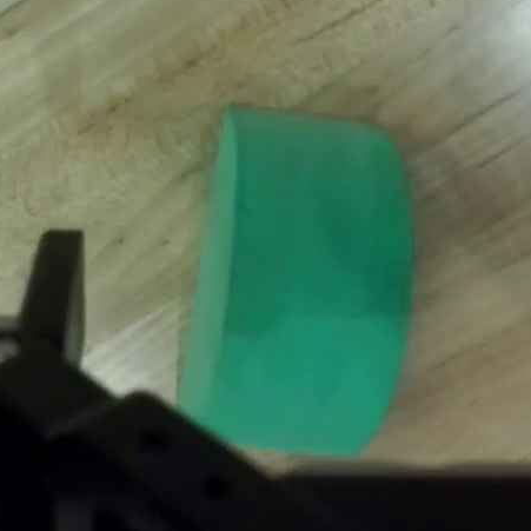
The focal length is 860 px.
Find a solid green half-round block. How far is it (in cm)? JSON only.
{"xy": [296, 339], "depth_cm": 16.4}
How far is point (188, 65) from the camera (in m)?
0.216
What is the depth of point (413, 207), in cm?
21.5
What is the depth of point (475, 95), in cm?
21.0
